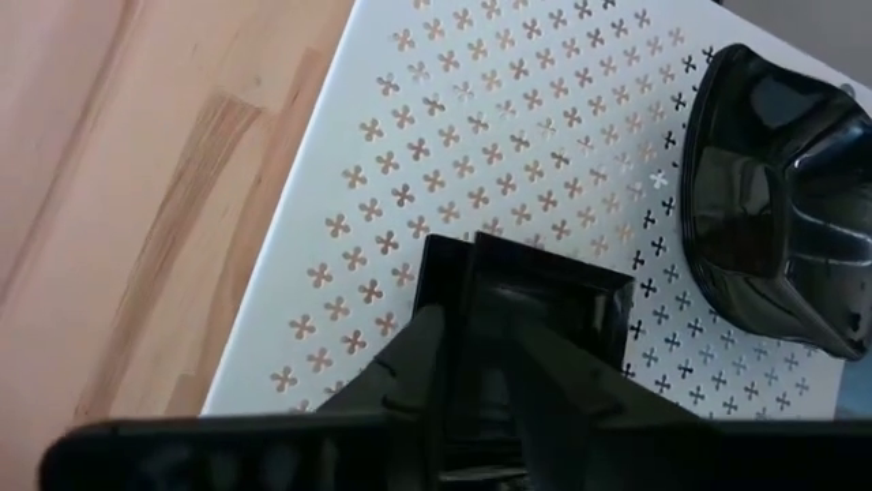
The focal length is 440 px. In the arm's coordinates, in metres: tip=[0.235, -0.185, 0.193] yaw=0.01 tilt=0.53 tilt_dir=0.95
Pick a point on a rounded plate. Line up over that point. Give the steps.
Rounded plate: pixel (777, 205)
Where the gripper would land: (467, 323)
Error right in the image ≈ 0.101 m
Error up in the image ≈ 0.035 m
Image right, in the arm's axes = (cos(yaw), sin(yaw)) = (cos(0.01), sin(0.01)) = (1.000, 0.010)
Image up, in the arm's axes = (-sin(yaw), cos(yaw)) = (-0.010, 1.000)
Move = error right × image right + error up × image up = 0.101 × (1.000, 0.010) + 0.035 × (-0.010, 1.000) = (0.101, 0.036) m
Goal = tip + move = (0.235, -0.185) + (0.101, 0.036) = (0.336, -0.149) m
Length of the move = √(0.101² + 0.036²) = 0.107 m
Lined up before moving (within 0.02 m)? 0.107 ≥ 0.02, so no
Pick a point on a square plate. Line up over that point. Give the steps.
Square plate: pixel (559, 298)
Where the gripper would land: (467, 323)
Error right in the image ≈ 0.028 m
Error up in the image ≈ 0.007 m
Image right, in the arm's axes = (cos(yaw), sin(yaw)) = (cos(0.01), sin(0.01)) = (1.000, 0.010)
Image up, in the arm's axes = (-sin(yaw), cos(yaw)) = (-0.010, 1.000)
Move = error right × image right + error up × image up = 0.028 × (1.000, 0.010) + 0.007 × (-0.010, 1.000) = (0.028, 0.007) m
Goal = tip + move = (0.235, -0.185) + (0.028, 0.007) = (0.263, -0.178) m
Length of the move = √(0.028² + 0.007²) = 0.029 m
Lined up before moving (within 0.02 m)? 0.029 ≥ 0.02, so no
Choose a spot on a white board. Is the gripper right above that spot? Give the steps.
White board: pixel (476, 123)
Where the gripper would land: (467, 323)
Error right in the image ≈ 0.013 m
Error up in the image ≈ 0.064 m
Image right, in the arm's axes = (cos(yaw), sin(yaw)) = (cos(0.01), sin(0.01)) = (1.000, 0.010)
Image up, in the arm's axes = (-sin(yaw), cos(yaw)) = (-0.010, 1.000)
Move = error right × image right + error up × image up = 0.013 × (1.000, 0.010) + 0.064 × (-0.010, 1.000) = (0.012, 0.064) m
Goal = tip + move = (0.235, -0.185) + (0.012, 0.064) = (0.247, -0.121) m
Length of the move = √(0.012² + 0.064²) = 0.065 m
Lined up (within 0.02 m)? 0.065 ≥ 0.02, so no
